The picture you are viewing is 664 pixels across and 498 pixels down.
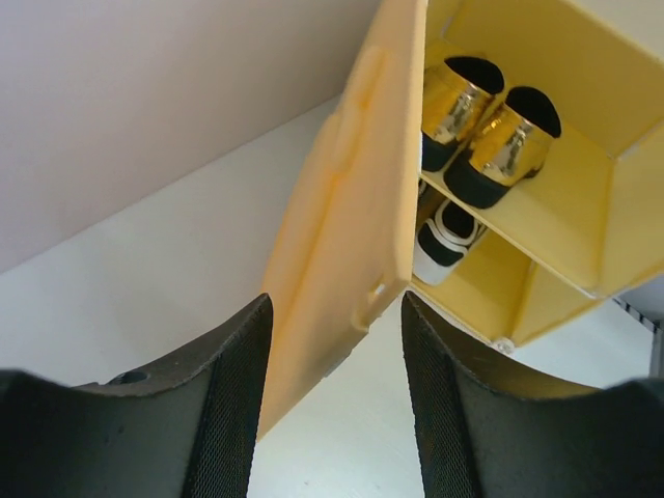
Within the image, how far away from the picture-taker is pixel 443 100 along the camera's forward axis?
41.7cm

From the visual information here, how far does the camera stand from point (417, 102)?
140mm

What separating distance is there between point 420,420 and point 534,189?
1.508ft

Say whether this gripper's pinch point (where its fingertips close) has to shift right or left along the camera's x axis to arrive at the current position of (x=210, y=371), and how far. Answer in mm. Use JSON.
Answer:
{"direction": "left", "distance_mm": 24}

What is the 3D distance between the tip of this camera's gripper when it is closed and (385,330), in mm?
376

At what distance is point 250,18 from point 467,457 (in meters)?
0.483

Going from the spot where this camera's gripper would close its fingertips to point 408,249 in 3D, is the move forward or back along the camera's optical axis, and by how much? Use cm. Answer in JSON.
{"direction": "back", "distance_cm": 4.5}

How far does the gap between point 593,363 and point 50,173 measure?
733 millimetres

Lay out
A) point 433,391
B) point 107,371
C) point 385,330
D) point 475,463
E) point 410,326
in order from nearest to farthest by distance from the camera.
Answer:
point 475,463 < point 433,391 < point 410,326 < point 107,371 < point 385,330

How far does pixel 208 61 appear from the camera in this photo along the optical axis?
430 millimetres

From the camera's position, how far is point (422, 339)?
107 mm

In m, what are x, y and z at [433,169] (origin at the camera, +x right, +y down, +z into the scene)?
(0.106, -0.090, 0.452)

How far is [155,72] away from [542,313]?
0.529 m

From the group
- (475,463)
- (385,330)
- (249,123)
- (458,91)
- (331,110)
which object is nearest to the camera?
(475,463)

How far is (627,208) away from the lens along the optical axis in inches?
19.47

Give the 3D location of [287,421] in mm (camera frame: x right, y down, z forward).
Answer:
(-51, 174, 411)

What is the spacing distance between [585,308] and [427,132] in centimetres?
25.9

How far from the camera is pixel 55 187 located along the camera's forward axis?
0.378 meters

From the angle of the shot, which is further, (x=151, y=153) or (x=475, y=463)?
(x=151, y=153)

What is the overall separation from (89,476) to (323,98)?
0.736 metres

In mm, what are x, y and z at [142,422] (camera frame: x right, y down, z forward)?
(-25, 22, 52)

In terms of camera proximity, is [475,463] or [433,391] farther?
[433,391]

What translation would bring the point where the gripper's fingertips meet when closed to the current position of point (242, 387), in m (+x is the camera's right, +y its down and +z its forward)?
(-0.023, 0.016, -0.047)

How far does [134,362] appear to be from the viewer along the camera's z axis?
0.392 meters

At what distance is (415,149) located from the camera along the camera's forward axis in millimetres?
126

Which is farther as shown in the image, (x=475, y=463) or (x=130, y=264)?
(x=130, y=264)

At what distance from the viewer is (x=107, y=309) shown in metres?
0.411
